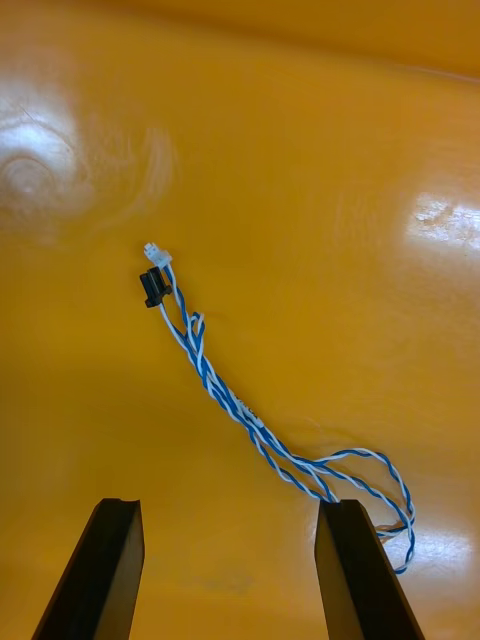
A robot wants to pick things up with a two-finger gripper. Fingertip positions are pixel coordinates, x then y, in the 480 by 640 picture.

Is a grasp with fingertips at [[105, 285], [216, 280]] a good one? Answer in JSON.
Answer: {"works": true}

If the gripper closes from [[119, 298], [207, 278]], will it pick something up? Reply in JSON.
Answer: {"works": true}

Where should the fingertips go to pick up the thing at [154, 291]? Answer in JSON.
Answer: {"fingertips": [[109, 280], [209, 285]]}

